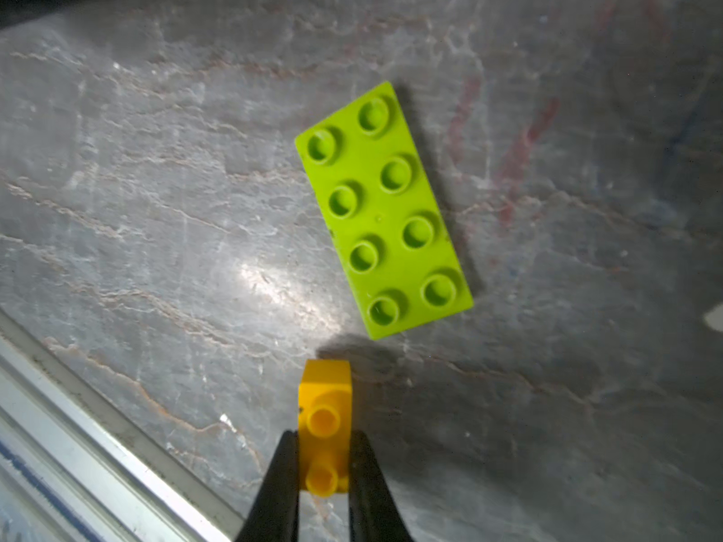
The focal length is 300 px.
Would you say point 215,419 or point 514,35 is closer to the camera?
point 514,35

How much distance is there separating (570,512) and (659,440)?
1.22 inches

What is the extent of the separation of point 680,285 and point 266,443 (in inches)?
5.28

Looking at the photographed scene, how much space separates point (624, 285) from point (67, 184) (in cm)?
20.2

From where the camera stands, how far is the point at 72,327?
129 millimetres

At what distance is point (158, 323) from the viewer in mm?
119

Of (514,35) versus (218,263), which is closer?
(514,35)

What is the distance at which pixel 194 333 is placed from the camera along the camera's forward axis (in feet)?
0.379

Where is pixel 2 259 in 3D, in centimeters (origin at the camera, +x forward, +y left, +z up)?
(13.4, 18.1, 0.5)

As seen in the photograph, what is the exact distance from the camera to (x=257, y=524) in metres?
0.058

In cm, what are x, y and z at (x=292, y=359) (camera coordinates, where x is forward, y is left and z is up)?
(10.8, 2.6, -3.0)

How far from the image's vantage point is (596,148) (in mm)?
84

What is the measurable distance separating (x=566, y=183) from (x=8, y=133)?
0.221 metres

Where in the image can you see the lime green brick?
(383, 211)

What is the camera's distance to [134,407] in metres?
0.128

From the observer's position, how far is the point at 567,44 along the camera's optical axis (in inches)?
3.22

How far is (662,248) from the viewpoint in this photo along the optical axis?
0.084 m

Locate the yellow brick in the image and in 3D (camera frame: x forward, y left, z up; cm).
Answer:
(326, 389), at (8.5, 1.0, -3.1)
